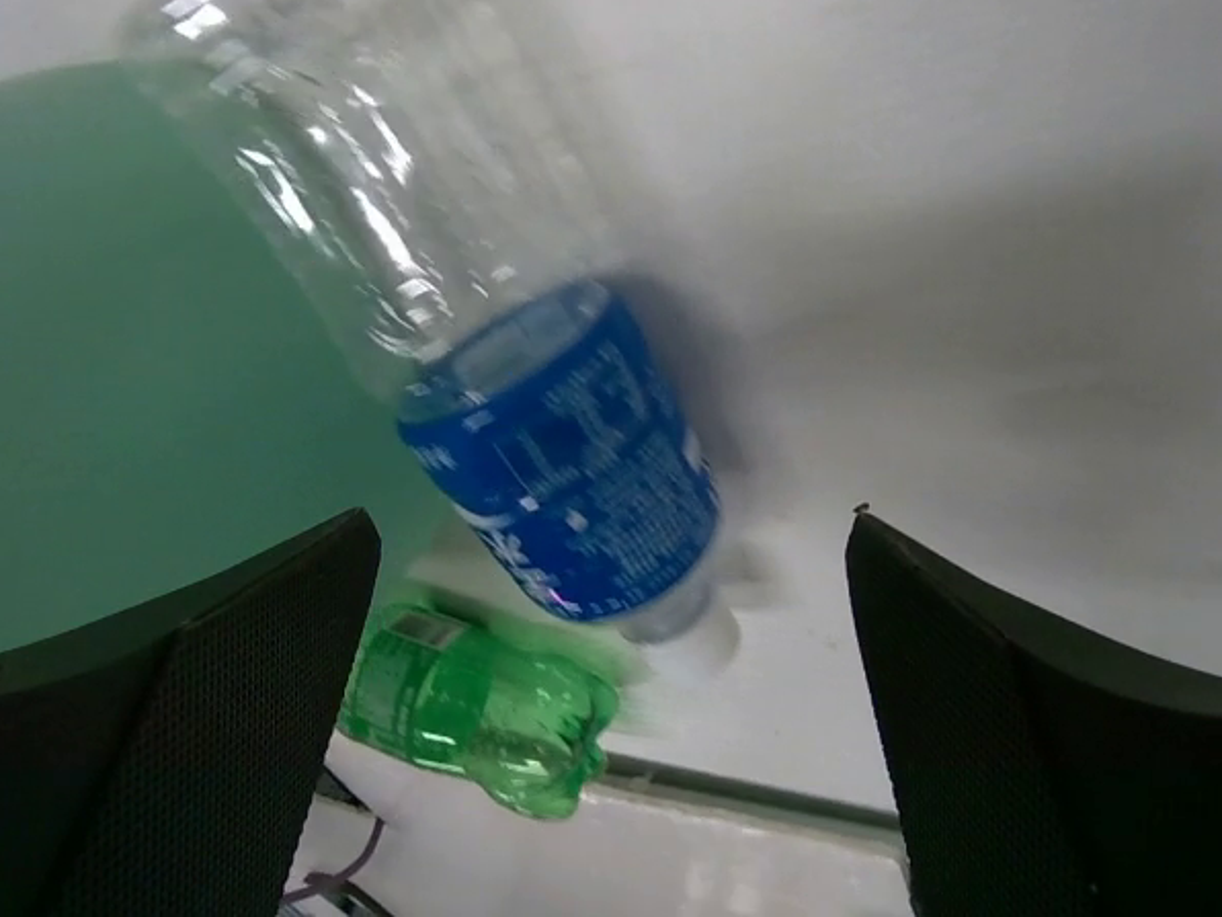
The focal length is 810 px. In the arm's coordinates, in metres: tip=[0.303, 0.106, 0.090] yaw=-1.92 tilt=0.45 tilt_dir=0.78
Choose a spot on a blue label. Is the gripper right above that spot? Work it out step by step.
Blue label: pixel (573, 466)
Going straight down, the gripper lands at: (745, 320)
Gap right in the image: about -0.023 m
Gap up in the image: about -0.016 m
Image right, in the arm's axes = (cos(yaw), sin(yaw)) = (cos(-1.92), sin(-1.92)) = (-0.342, -0.940)
Image up, in the arm's axes = (-sin(yaw), cos(yaw)) = (0.940, -0.342)
Move = gap right * image right + gap up * image up = -0.023 * (-0.342, -0.940) + (-0.016) * (0.940, -0.342) = (-0.007, 0.027) m
Goal = tip + move = (0.303, 0.106) + (-0.007, 0.027) = (0.296, 0.133) m
Length of the move = sqrt((-0.007)^2 + 0.027^2) = 0.028 m
Lined up (within 0.02 m)? 0.028 >= 0.02, so no
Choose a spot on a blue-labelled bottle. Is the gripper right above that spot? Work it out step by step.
Blue-labelled bottle: pixel (349, 74)
Going straight down, the gripper lands at: (745, 320)
Gap right in the image: about -0.111 m
Gap up in the image: about 0.047 m
Image right, in the arm's axes = (cos(yaw), sin(yaw)) = (cos(-1.92), sin(-1.92)) = (-0.342, -0.940)
Image up, in the arm's axes = (-sin(yaw), cos(yaw)) = (0.940, -0.342)
Move = gap right * image right + gap up * image up = -0.111 * (-0.342, -0.940) + 0.047 * (0.940, -0.342) = (0.082, 0.088) m
Goal = tip + move = (0.303, 0.106) + (0.082, 0.088) = (0.385, 0.194) m
Length of the move = sqrt(0.082^2 + 0.088^2) = 0.120 m
Lined up (within 0.02 m)? 0.120 >= 0.02, so no
